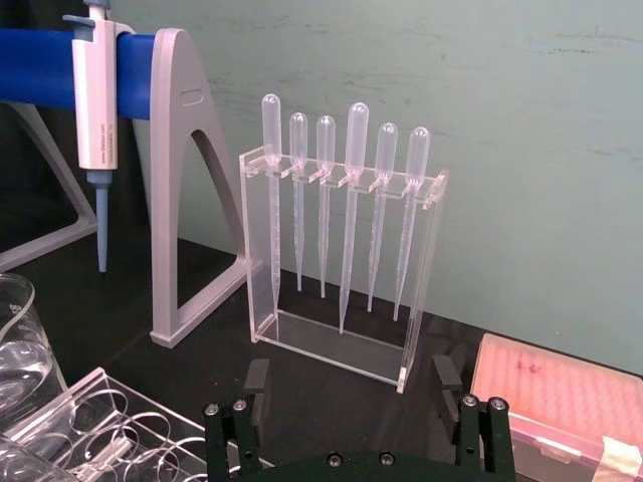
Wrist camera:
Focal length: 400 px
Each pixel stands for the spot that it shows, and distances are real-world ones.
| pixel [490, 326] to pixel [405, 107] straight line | 445 millimeters |
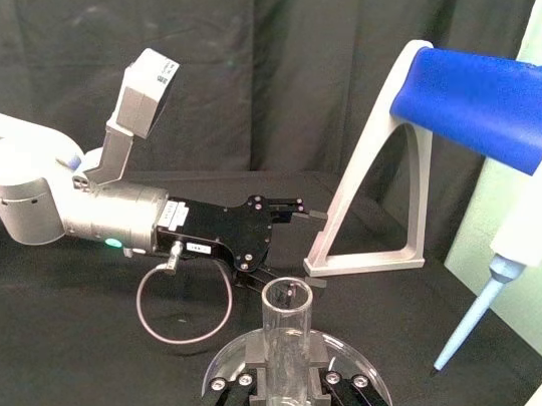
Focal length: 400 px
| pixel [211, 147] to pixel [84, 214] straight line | 471 millimeters |
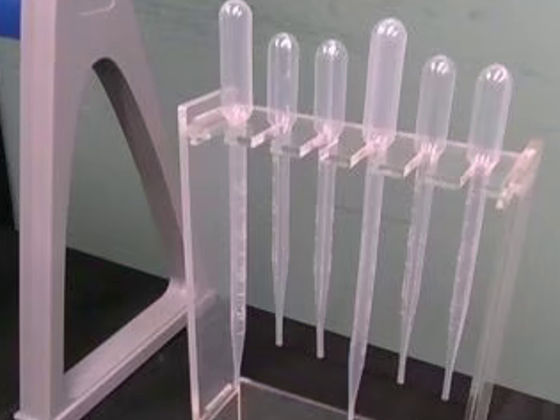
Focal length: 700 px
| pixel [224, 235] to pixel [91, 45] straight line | 116 millimeters |
